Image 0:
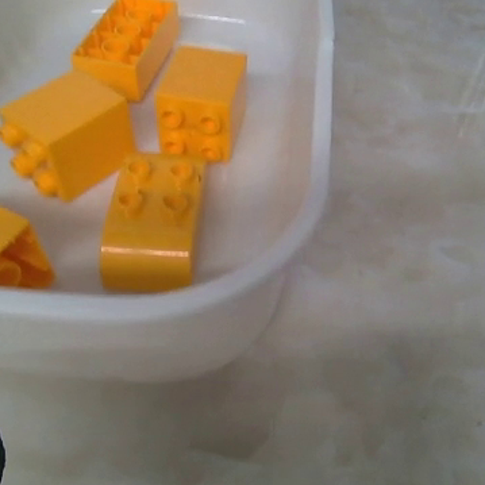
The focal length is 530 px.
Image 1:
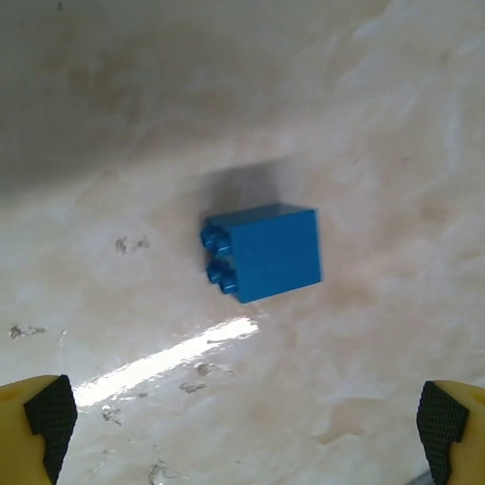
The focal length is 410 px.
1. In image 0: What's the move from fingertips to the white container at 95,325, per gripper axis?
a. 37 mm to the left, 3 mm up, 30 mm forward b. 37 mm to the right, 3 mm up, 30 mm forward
a
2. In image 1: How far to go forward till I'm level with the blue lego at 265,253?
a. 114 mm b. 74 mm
b
